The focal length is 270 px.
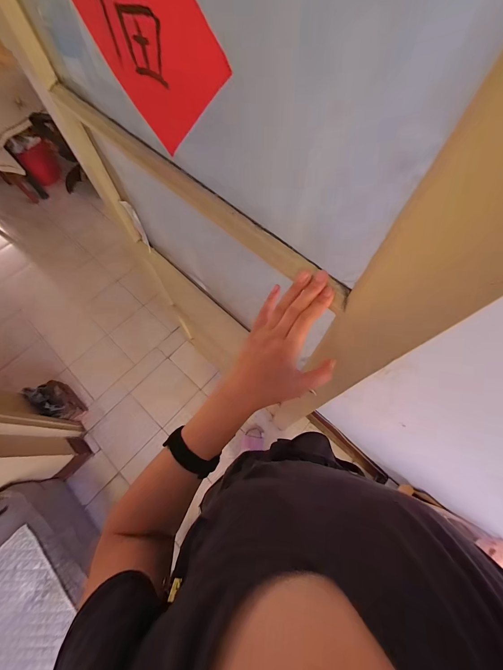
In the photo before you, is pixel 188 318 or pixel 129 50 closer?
pixel 129 50

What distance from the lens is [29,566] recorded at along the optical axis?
90.6cm

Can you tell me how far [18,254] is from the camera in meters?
1.825

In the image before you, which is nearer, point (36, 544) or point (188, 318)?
point (36, 544)

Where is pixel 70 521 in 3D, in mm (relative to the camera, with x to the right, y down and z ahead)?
(-834, 863, 1224)

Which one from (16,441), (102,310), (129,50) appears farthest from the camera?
(102,310)

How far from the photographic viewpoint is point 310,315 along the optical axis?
30.3cm

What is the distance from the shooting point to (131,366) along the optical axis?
154.5cm

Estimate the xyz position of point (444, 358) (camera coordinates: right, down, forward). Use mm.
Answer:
(586, 71, 804)

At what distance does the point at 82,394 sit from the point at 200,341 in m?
0.697

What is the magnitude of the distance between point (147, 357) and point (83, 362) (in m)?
0.344

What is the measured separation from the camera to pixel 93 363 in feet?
4.992

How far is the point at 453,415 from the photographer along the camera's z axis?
79.0cm

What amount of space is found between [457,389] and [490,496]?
301 mm

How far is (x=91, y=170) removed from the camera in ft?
1.970

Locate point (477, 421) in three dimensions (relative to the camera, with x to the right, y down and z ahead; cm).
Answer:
(61.8, 23.6, 72.5)

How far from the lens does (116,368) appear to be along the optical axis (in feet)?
5.022

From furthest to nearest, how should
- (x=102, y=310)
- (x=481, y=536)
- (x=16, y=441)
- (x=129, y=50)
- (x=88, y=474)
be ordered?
(x=102, y=310) → (x=88, y=474) → (x=16, y=441) → (x=481, y=536) → (x=129, y=50)

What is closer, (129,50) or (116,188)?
(129,50)

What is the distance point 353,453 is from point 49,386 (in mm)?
1545

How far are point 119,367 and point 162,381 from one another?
259mm

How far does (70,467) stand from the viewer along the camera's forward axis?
1288 mm

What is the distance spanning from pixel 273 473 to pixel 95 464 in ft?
4.514
